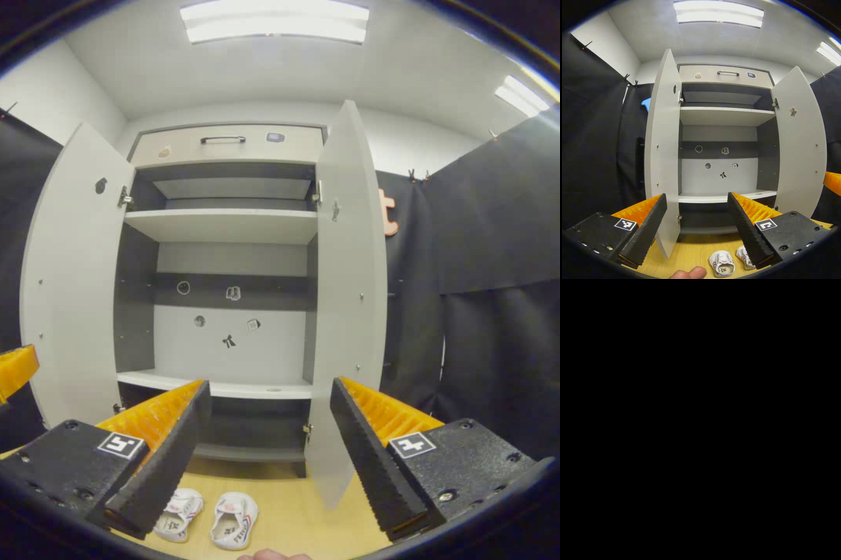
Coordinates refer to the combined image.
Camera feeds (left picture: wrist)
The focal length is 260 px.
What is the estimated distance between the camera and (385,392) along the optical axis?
3.301 ft

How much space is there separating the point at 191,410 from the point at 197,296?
71.5cm

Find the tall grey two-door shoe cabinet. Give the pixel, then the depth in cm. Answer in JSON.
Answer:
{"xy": [225, 225], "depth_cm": 63.3}

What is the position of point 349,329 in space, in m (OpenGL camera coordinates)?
(0.096, -0.077, -0.330)

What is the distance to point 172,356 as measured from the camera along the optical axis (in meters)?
0.742

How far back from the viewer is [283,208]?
0.814m

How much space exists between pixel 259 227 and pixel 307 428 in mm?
579

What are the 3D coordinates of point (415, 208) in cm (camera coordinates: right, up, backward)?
(75.5, 45.0, -118.9)

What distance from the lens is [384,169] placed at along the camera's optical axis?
1.259 meters

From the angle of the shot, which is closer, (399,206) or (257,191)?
(257,191)

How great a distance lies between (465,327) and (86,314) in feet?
4.403

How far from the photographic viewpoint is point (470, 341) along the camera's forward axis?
83.4 cm

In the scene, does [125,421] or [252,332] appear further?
[252,332]

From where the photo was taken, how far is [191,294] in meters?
0.782

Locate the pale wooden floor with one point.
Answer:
(295, 505)

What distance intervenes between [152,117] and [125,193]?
175.1 cm

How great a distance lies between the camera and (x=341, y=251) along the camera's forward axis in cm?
38.9

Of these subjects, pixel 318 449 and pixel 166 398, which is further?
pixel 318 449

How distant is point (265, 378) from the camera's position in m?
0.751
